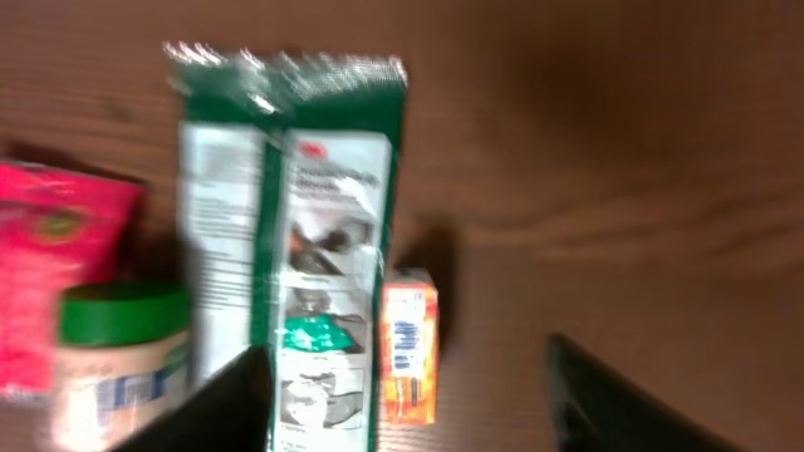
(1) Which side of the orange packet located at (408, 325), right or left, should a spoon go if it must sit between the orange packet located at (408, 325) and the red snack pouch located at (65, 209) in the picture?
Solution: left
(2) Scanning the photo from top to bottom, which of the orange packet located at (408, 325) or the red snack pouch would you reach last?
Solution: the orange packet
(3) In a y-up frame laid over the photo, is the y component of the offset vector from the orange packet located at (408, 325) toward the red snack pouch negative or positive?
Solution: positive
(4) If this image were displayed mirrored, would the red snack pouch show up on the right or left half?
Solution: right
